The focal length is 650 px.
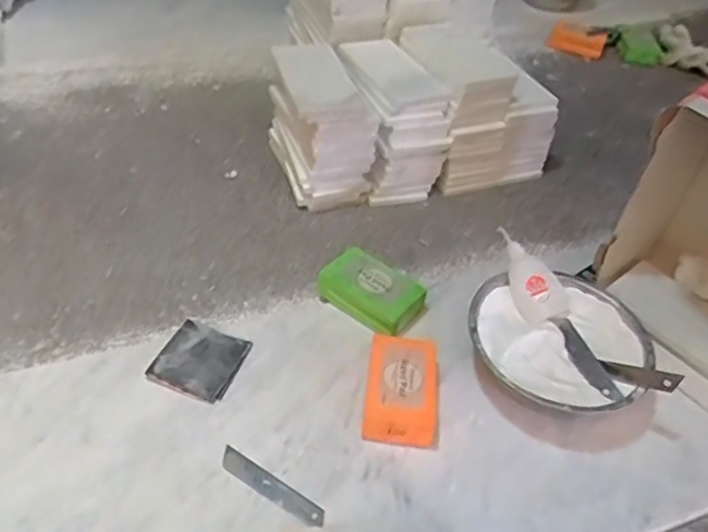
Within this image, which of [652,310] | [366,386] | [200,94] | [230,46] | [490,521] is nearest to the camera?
[490,521]

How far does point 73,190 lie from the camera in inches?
30.43

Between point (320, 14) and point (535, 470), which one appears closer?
point (535, 470)

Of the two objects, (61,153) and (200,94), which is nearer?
(61,153)

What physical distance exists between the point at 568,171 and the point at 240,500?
676mm

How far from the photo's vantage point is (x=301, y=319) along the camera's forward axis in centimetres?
63.7

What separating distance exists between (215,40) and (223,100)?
180 mm

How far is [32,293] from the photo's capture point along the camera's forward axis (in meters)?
0.651

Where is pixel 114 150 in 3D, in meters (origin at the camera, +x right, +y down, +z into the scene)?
(-0.307, -0.147, 0.835)

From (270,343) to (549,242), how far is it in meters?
0.365

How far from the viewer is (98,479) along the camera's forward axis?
1.650 feet

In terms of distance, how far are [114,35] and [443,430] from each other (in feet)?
2.818

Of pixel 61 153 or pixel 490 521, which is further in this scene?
pixel 61 153

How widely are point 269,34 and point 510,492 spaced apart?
0.830 meters

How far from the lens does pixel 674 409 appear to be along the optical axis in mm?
596

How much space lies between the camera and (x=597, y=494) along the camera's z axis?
0.540m

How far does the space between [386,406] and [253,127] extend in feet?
1.637

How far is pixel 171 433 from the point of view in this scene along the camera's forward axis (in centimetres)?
53.5

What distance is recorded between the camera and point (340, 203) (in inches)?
31.32

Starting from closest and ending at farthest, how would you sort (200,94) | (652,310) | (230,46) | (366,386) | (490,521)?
(490,521), (366,386), (652,310), (200,94), (230,46)

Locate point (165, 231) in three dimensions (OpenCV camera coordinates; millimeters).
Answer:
(-213, -39, 735)

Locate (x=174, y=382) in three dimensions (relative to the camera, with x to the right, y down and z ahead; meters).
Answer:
(-0.157, 0.101, 0.569)

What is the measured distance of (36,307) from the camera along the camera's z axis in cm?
63.6
